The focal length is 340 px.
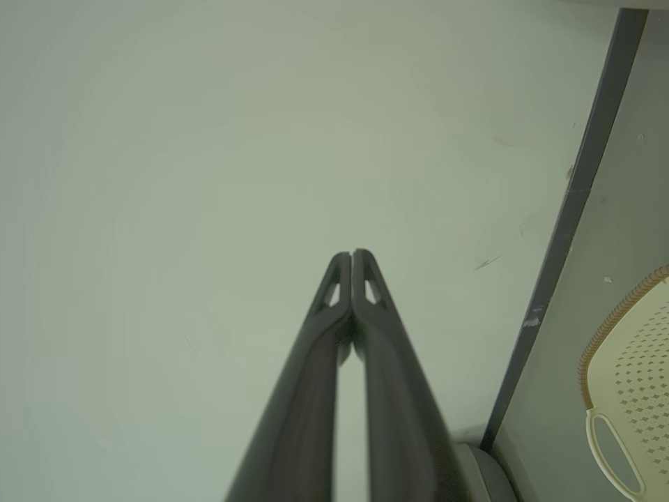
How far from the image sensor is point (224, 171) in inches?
18.90

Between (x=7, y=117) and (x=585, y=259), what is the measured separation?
0.88 m

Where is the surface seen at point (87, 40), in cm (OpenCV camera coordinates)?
(-28.5, -24.4, 38.2)

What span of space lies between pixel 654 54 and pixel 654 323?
340mm

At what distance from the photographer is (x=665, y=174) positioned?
0.42 meters

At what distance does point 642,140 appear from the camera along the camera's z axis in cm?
44.9

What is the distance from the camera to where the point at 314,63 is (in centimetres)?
43.6

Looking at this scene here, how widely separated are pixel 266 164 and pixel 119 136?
0.19 metres

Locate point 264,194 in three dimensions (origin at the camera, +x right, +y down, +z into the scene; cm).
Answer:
(-10.3, -8.4, 50.9)

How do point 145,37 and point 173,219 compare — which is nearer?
point 145,37

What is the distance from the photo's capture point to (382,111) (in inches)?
18.91

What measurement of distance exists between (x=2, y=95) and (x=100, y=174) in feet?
0.44

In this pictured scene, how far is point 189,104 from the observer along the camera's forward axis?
17.11 inches

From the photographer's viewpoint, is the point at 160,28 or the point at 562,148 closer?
the point at 160,28

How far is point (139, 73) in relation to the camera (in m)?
0.41

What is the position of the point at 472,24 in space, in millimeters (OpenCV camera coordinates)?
(177, -291, 432)

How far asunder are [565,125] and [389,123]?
0.29m

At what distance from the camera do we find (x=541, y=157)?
1.827 feet

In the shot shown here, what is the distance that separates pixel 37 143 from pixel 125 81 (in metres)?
0.14

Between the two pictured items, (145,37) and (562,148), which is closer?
(145,37)

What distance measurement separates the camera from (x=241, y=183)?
0.49 meters
